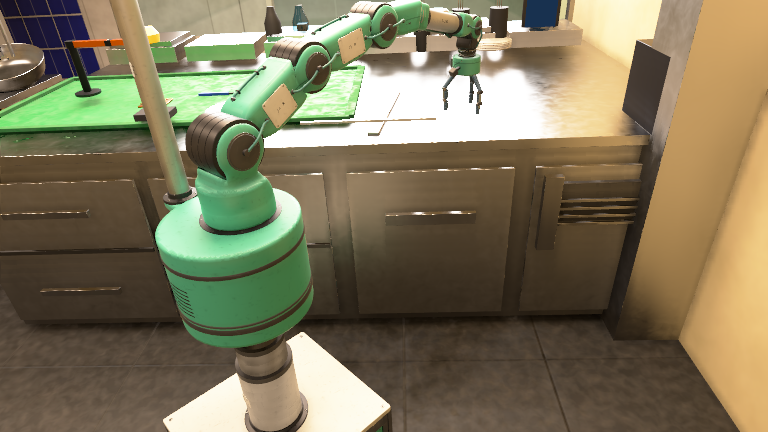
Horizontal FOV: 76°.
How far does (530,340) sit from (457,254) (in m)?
0.529

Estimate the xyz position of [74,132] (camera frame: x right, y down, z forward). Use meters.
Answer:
(-1.321, -0.356, 2.102)

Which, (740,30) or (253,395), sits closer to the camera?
(253,395)

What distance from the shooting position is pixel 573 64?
2.669m

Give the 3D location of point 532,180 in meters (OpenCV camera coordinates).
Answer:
(0.586, -0.140, 1.944)

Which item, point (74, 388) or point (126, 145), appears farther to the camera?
point (74, 388)

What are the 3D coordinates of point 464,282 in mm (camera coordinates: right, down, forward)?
(354, 293, 2168)

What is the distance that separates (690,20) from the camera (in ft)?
5.009

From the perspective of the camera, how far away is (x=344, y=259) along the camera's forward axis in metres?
2.163

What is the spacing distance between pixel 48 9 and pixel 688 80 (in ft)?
17.828

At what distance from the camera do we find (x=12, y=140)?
6.734ft

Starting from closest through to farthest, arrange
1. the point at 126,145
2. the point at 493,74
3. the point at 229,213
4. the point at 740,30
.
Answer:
the point at 229,213, the point at 740,30, the point at 126,145, the point at 493,74

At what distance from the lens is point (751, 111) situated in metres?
1.628

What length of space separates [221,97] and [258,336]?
1.566m

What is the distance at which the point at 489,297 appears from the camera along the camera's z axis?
220.8 cm

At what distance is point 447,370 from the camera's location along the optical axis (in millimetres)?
2070

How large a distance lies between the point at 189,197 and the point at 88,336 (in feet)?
5.019

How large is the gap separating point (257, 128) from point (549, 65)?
206.5 centimetres

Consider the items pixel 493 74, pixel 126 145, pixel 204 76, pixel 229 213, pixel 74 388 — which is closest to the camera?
pixel 229 213

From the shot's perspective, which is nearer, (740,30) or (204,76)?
(740,30)

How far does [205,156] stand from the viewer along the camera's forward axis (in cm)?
104.9

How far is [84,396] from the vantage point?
6.696ft

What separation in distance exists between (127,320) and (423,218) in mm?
1541
